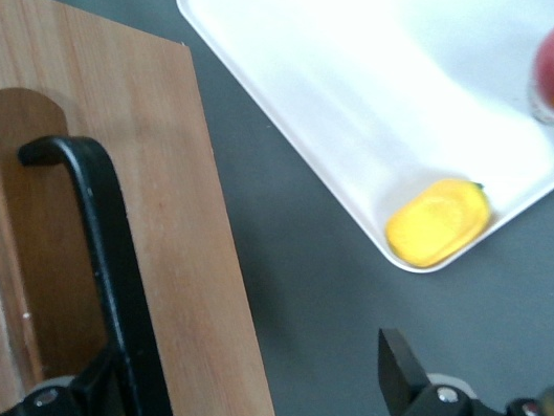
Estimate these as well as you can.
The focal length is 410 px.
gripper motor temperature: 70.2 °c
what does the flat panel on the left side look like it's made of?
it looks like it's made of wood.
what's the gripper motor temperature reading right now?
the gripper motor is reading 70.2 °c.
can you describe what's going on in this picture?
a white tray sits on a plain gray surface, with a yellow item in its corner and part of something reddish at the right edge. on the left there's a light brown panel with a curved black handle-like bar by it. some black gripper parts poke in along the bottom.
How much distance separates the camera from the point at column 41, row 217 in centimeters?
Around 14.0 cm
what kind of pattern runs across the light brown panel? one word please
woodgrain
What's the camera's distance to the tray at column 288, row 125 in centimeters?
Around 38.4 cm
